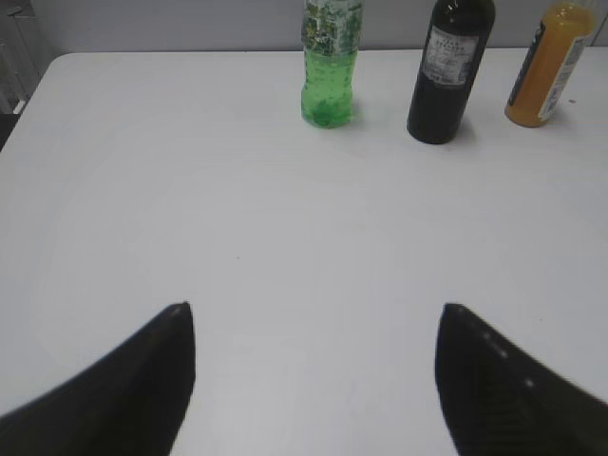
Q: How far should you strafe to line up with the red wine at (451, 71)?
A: 13.4cm right
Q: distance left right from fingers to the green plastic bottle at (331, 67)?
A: 2.0cm right
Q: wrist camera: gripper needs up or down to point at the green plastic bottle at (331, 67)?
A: Up
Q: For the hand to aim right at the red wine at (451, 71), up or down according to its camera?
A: Up
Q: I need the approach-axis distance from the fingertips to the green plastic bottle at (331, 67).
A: 40.1cm
